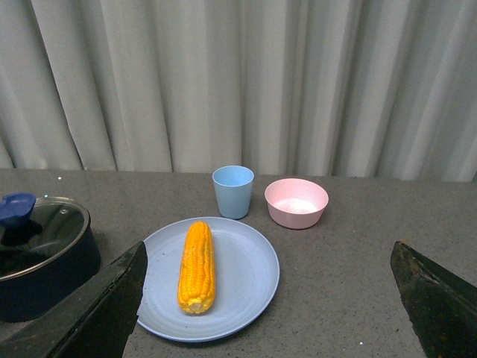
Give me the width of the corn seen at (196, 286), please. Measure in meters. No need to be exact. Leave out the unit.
0.05
